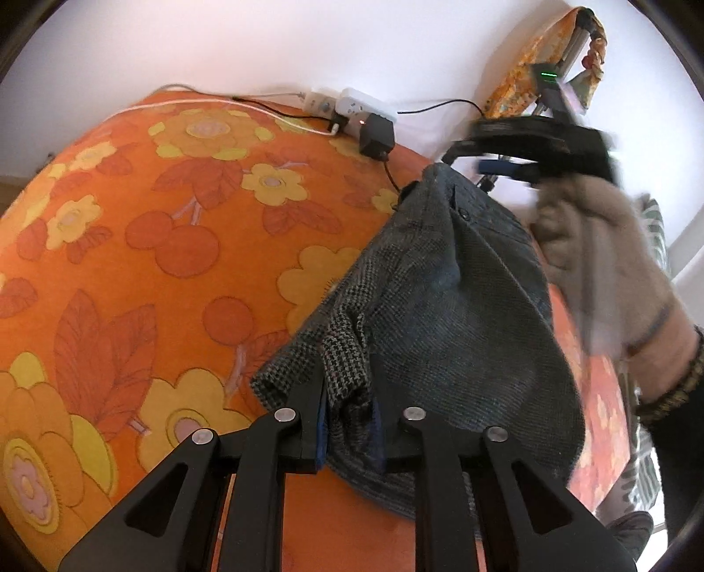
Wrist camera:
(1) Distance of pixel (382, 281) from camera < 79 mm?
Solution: No.
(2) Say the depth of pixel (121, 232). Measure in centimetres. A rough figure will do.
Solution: 15 cm.
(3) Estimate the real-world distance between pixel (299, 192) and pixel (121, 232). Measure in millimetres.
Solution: 167 mm.
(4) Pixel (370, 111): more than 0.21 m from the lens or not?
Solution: Yes.
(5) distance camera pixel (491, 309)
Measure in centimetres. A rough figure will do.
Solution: 21 cm.
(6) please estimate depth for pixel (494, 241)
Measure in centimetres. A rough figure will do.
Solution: 28 cm.
